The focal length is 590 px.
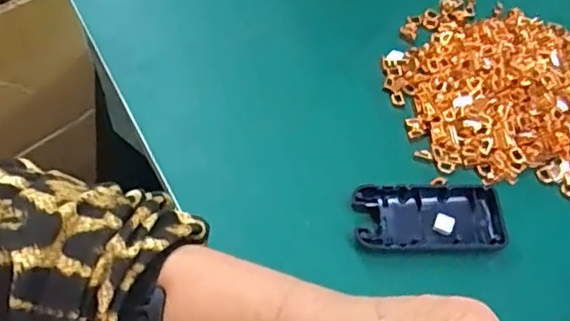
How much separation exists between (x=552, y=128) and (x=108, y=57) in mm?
323

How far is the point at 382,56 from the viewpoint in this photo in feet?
1.486

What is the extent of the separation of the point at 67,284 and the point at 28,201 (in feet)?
0.158

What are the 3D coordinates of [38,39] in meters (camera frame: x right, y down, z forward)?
(-0.169, -0.083, 0.402)

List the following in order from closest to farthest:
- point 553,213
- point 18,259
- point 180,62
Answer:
point 18,259 → point 553,213 → point 180,62

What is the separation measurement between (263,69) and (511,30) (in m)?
0.190

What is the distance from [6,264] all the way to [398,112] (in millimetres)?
277

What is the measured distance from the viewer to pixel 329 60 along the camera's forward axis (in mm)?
453

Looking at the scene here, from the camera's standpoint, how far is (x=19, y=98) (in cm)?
42.7

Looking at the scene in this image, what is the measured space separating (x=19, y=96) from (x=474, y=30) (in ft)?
1.139

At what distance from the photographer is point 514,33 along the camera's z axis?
1.447 feet

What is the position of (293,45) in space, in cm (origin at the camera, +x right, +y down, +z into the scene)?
(0.7, -9.0, 46.2)

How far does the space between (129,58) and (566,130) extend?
320 mm

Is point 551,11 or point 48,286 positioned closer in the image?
point 48,286

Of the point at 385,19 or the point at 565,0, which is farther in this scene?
the point at 565,0

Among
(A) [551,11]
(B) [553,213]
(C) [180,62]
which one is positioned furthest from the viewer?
(A) [551,11]

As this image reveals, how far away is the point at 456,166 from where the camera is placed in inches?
15.99

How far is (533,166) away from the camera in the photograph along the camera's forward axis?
0.408 m

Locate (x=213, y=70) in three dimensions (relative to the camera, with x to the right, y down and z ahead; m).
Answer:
(-0.054, -0.069, 0.446)

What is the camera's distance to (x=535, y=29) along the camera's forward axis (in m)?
0.457

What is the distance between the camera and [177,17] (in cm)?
46.5

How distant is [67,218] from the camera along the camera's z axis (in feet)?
0.901

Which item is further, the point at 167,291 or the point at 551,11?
the point at 551,11
